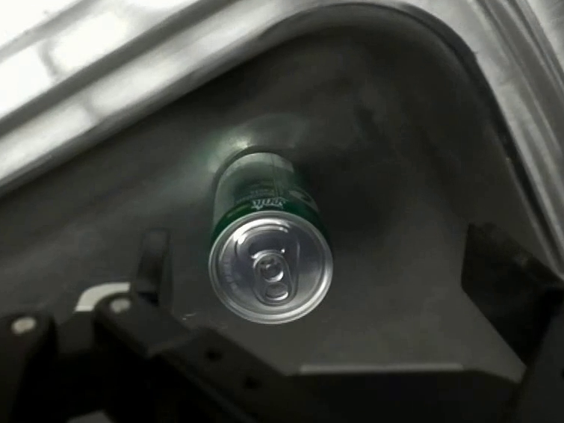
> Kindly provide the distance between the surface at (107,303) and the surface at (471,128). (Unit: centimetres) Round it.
16
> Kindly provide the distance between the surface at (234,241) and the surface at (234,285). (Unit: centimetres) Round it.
2
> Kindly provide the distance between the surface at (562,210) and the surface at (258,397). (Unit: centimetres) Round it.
17
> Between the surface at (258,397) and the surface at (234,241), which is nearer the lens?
surface at (258,397)
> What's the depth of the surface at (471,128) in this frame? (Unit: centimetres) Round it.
22
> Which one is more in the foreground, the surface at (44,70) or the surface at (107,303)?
surface at (107,303)
